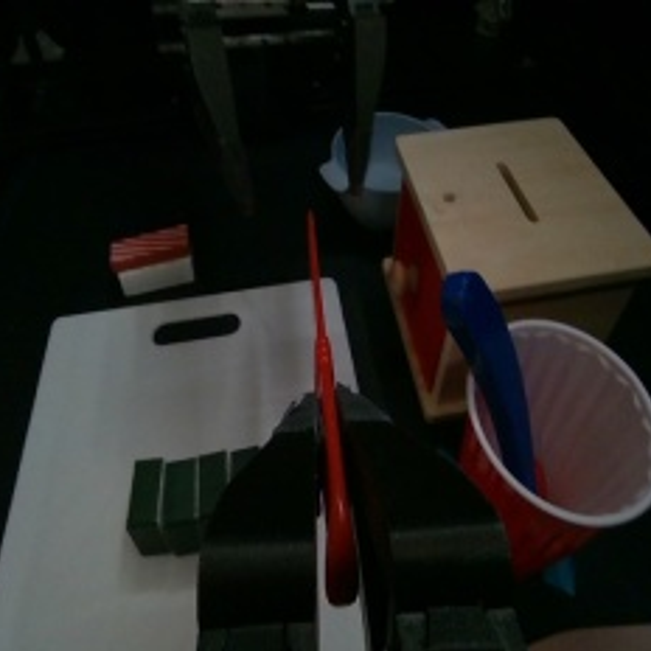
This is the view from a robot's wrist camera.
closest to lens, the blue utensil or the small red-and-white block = the blue utensil
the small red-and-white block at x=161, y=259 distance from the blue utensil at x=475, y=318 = 28.2 centimeters
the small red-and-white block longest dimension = 6.7 centimeters
